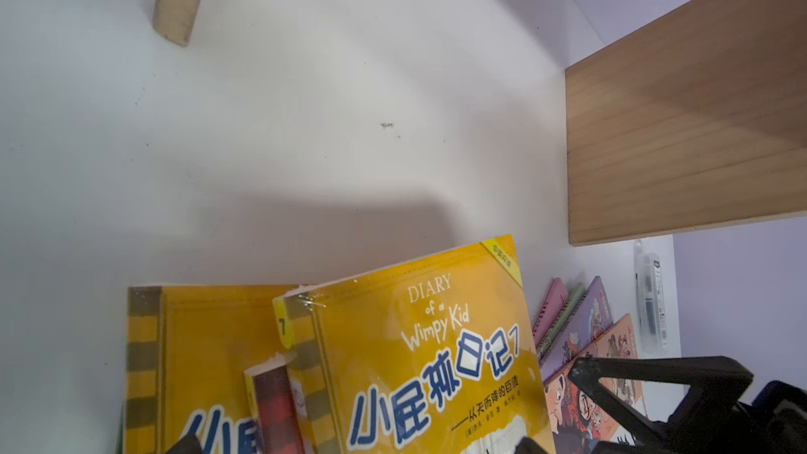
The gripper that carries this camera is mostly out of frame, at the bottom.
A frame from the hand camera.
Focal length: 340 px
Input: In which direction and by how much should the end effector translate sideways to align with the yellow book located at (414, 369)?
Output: 2.4 cm to the right.
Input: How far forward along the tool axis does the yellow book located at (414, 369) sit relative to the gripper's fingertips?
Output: Approximately 4.6 cm.
